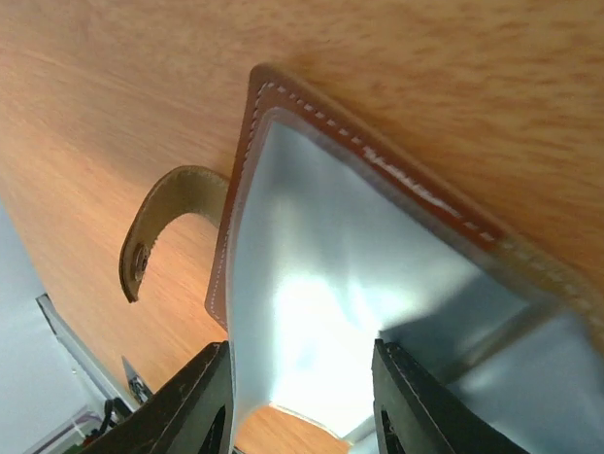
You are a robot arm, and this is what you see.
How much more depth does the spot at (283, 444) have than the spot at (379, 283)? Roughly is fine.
0.10 metres
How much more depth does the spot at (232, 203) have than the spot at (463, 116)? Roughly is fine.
0.04 metres
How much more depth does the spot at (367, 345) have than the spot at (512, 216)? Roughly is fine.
0.03 metres
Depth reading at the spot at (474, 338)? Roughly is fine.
0.07 metres
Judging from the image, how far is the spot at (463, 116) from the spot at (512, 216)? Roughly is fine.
0.02 metres
